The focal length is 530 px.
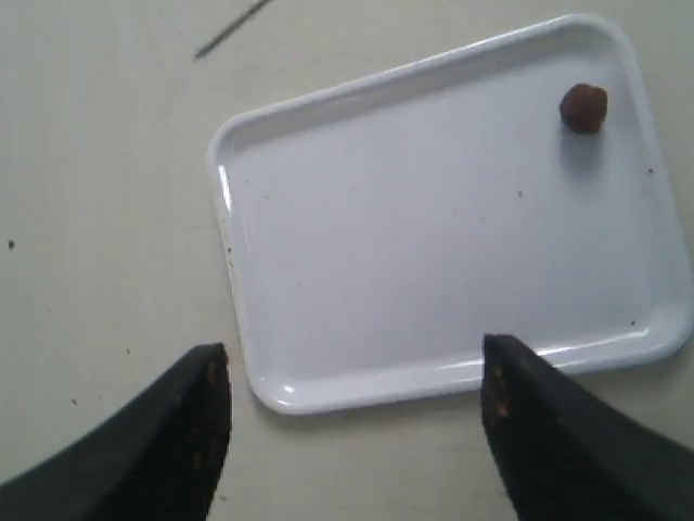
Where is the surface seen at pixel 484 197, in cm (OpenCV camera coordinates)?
(8.3, -2.3, 31.8)

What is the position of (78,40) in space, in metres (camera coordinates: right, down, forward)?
(-0.184, -0.135, 0.372)

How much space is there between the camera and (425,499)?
1.047ft

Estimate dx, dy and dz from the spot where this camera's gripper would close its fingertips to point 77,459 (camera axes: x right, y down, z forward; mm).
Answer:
(-38, -1, -46)

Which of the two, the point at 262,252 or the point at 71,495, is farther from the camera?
the point at 262,252

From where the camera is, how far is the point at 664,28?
0.997 ft

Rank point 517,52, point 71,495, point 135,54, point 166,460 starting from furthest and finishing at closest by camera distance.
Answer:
1. point 135,54
2. point 517,52
3. point 166,460
4. point 71,495

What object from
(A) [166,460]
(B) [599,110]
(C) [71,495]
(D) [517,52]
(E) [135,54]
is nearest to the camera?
(C) [71,495]

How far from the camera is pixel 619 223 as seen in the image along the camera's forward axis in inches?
11.96

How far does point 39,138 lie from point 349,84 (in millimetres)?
221

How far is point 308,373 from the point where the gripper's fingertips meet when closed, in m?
0.22

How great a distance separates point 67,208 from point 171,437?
329 mm

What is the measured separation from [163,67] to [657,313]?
339mm

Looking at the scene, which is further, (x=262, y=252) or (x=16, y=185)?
(x=16, y=185)

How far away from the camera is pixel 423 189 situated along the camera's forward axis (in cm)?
32.4

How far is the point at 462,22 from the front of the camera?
32.4 centimetres

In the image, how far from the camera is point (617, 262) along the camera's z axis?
0.998 feet

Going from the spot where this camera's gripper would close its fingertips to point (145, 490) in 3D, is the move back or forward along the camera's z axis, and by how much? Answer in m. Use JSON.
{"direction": "back", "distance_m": 0.044}

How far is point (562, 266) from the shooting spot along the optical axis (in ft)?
1.02

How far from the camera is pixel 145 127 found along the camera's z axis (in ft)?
1.18

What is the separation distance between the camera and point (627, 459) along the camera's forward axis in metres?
0.07

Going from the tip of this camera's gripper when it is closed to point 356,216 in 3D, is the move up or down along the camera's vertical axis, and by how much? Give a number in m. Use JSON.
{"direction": "up", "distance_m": 0.044}

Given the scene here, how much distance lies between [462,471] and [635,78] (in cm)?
24.5

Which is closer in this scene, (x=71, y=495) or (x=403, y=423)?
(x=71, y=495)

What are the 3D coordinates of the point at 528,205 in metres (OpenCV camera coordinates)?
(0.107, -0.018, 0.313)

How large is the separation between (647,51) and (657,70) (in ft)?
0.04

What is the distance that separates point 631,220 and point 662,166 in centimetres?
3.4
